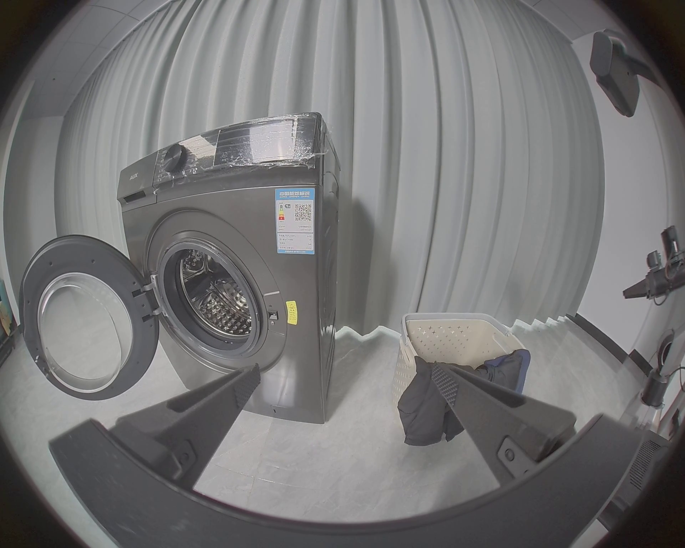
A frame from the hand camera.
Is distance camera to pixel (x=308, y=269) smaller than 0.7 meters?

Yes.

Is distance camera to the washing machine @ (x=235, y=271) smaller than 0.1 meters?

No.

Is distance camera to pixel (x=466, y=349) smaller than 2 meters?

Yes.

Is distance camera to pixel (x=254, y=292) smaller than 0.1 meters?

No.

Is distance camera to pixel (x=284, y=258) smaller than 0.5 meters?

Yes.

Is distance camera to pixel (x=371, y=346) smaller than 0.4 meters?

No.

